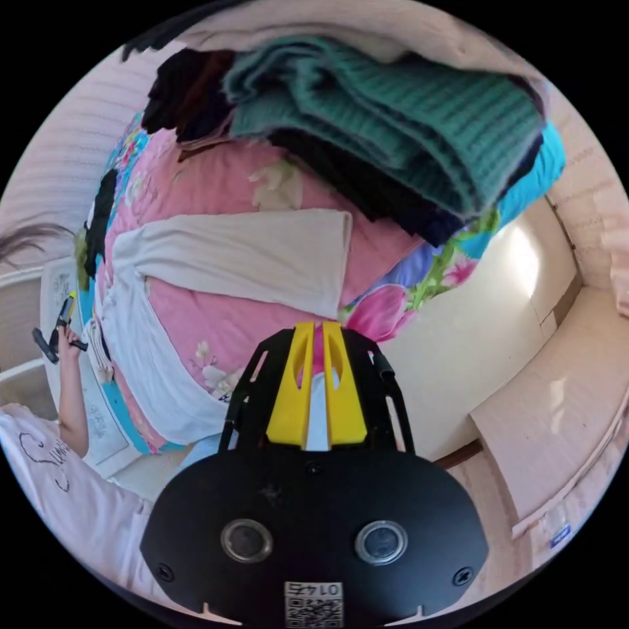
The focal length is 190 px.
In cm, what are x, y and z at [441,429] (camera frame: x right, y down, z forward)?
(71.6, 64.0, 78.0)

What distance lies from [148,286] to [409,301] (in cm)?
52.4

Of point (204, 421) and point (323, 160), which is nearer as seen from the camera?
point (323, 160)

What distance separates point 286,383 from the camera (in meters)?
0.076

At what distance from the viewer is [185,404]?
14.44 inches

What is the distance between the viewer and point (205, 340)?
11.60 inches

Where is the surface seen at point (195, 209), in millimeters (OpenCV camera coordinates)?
(-213, -188, 266)

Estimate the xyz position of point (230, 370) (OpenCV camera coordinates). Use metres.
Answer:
(-0.144, 0.094, 0.293)

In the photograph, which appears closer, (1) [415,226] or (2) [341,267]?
(1) [415,226]

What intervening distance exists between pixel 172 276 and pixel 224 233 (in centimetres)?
15.1

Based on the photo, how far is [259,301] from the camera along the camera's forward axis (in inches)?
9.80

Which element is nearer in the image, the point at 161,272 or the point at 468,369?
the point at 161,272

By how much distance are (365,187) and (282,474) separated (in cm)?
17.0

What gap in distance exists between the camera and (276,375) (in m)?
0.080

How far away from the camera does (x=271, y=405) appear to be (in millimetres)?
67

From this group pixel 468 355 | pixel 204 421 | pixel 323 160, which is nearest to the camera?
pixel 323 160

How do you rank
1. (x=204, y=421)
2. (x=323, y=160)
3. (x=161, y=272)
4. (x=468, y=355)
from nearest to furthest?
(x=323, y=160) < (x=161, y=272) < (x=204, y=421) < (x=468, y=355)

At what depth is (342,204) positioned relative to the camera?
0.192 metres

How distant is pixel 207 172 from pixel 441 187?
36.3 cm

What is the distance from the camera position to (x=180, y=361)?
0.335 m

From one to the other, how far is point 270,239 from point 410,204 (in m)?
0.170

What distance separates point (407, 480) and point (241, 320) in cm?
25.9

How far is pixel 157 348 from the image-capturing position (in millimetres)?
367
